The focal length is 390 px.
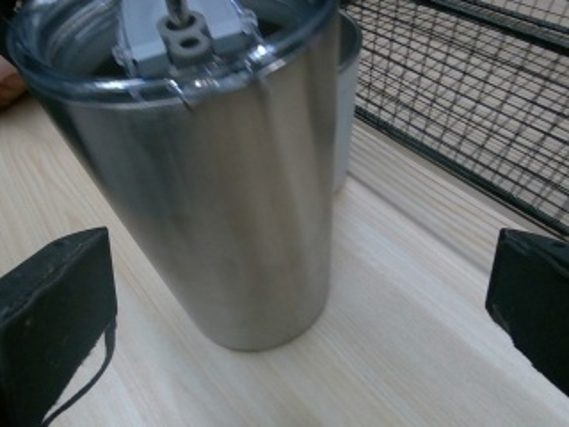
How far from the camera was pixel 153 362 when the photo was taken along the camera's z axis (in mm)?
206

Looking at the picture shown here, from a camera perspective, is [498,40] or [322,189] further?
[498,40]

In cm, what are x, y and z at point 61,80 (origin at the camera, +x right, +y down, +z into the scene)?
(-5.1, -3.0, 8.6)

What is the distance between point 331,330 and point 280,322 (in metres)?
0.039

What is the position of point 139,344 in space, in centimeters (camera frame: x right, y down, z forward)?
(-8.1, 7.3, 21.2)

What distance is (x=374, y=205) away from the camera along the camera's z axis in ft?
0.851

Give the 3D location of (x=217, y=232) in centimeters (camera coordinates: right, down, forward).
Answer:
(-2.1, 0.6, 12.2)

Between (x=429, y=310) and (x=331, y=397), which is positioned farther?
(x=429, y=310)

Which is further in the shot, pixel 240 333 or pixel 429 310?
pixel 429 310

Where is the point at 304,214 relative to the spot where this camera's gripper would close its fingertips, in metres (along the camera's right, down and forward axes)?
(0.004, -0.006, 0.024)

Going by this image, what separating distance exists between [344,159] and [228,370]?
0.145m

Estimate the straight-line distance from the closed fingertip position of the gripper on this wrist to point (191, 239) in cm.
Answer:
3.5

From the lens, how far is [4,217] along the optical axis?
0.279 m

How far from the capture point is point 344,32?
203 millimetres

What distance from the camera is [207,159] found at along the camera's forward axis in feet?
0.320

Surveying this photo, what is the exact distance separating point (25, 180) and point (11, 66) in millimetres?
101

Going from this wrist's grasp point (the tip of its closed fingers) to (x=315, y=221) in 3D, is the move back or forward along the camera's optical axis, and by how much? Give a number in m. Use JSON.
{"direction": "forward", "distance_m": 0.035}

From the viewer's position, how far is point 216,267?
0.138 m

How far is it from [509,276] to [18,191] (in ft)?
1.102

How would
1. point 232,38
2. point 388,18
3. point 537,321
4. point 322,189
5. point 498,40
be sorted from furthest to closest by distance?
point 388,18, point 498,40, point 322,189, point 232,38, point 537,321

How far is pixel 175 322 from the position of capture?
219mm

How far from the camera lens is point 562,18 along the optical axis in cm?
37.3

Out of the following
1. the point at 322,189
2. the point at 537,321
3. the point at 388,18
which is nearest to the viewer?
the point at 537,321

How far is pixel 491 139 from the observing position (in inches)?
11.28

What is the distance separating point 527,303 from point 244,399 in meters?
0.153

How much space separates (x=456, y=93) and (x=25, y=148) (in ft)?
1.193

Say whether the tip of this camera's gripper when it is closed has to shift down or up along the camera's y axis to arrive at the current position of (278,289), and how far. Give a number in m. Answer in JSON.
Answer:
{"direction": "down", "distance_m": 0.025}
